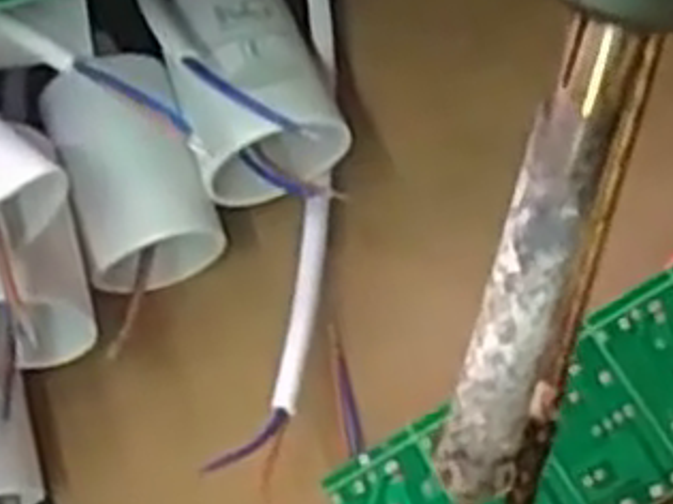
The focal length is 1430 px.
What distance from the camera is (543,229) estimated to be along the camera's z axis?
225 mm

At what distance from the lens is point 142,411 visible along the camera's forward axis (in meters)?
0.294

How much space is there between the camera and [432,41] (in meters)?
0.321

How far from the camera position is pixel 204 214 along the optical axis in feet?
0.942

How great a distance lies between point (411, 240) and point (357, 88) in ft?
0.117

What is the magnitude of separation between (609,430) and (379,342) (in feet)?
0.173

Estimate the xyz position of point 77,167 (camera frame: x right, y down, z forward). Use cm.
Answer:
(-5.2, -1.7, 29.4)

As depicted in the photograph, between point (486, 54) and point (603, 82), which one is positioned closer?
point (603, 82)

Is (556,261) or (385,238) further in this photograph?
(385,238)

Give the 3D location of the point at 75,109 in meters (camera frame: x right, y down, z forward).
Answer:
(-0.052, -0.029, 0.295)

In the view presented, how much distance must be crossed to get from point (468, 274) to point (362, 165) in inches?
1.29

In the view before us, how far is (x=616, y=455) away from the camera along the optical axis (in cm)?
27.5

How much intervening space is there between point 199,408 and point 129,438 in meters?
0.015

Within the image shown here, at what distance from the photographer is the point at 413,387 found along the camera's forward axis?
299 mm

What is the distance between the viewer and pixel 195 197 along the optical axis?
286mm

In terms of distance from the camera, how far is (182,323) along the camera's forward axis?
0.304m

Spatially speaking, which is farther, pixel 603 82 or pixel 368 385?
pixel 368 385

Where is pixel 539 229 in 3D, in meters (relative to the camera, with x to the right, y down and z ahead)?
(0.032, -0.004, 0.226)

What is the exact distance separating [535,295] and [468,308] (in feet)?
0.252

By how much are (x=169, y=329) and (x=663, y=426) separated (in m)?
0.104

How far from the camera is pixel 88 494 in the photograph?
29.3 cm
